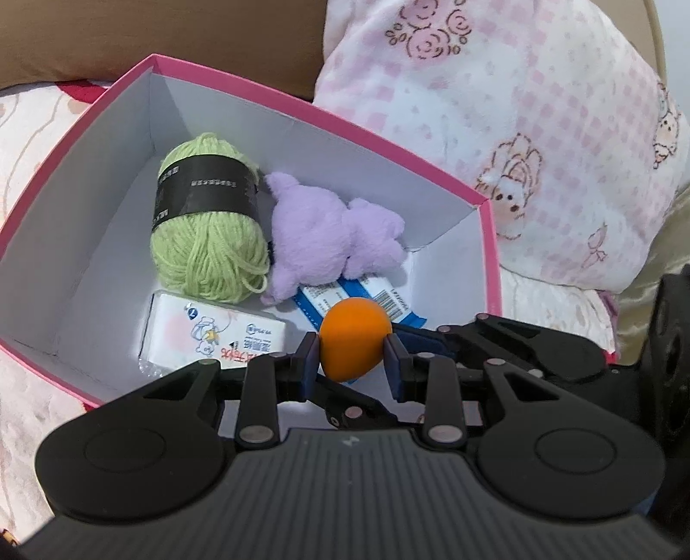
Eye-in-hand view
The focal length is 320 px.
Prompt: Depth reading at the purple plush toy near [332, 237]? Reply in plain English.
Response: By my estimate, the purple plush toy near [332, 237] is 8.9 inches from the camera.

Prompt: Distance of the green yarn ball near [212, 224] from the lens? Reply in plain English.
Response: The distance between the lens and the green yarn ball near [212, 224] is 6.9 inches.

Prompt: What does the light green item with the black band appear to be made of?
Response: Yarn

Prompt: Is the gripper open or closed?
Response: The gripper is closed around an object.

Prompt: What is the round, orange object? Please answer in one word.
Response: Ball

